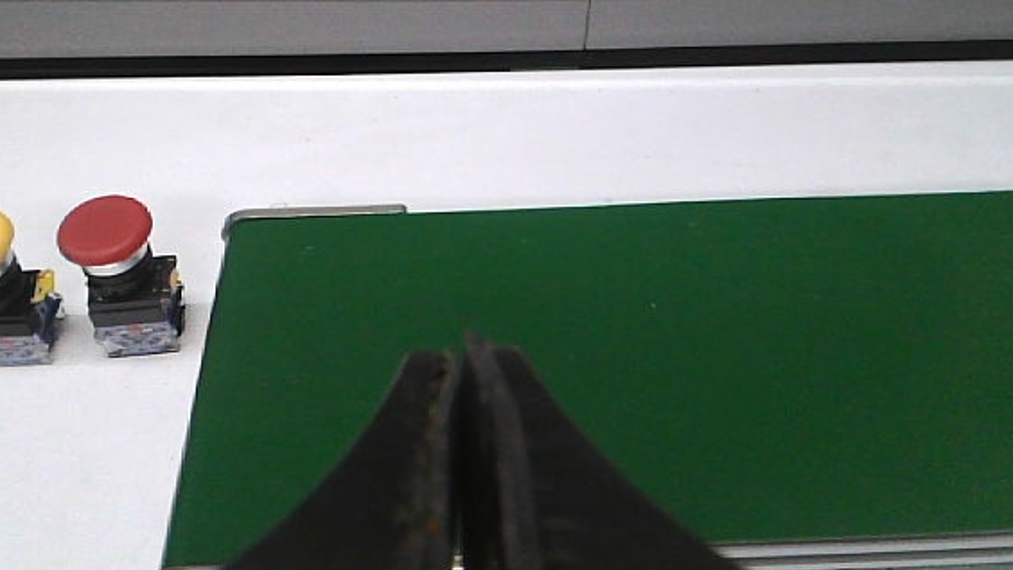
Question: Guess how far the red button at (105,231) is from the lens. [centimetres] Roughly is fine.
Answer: Around 37 centimetres.

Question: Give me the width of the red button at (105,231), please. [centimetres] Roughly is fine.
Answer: Somewhere near 4 centimetres.

